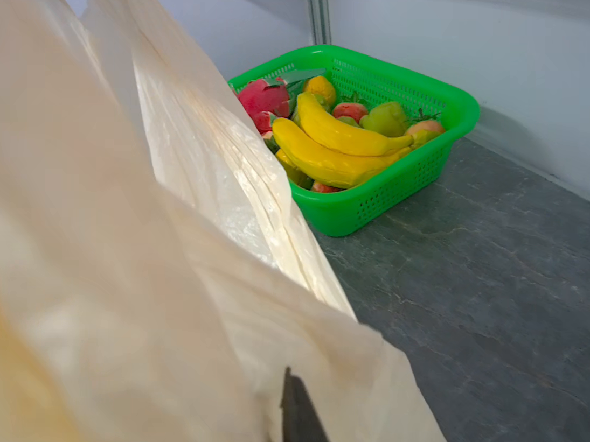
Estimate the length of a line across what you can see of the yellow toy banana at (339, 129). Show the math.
Real size ≈ 13.7 cm
Edge pixels: (296, 111), (392, 151)
Size in the image = √((392 − 296)² + (151 − 111)²) = 104 px
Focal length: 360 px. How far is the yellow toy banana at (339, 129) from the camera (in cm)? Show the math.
Depth = focal length × real size ÷ size in the image = 360 × 13.7 ÷ 104 = 47.4 cm
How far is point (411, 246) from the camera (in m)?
0.428
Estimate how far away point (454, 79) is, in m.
0.557
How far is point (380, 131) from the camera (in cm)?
50.5
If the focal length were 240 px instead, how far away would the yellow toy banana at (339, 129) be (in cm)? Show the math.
Depth = focal length × real size ÷ size in the image = 240 × 13.7 ÷ 104 = 31.6 cm
